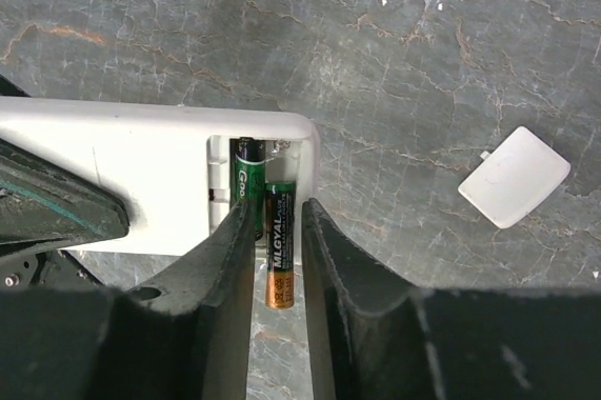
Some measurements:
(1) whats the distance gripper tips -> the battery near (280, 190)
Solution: 10mm
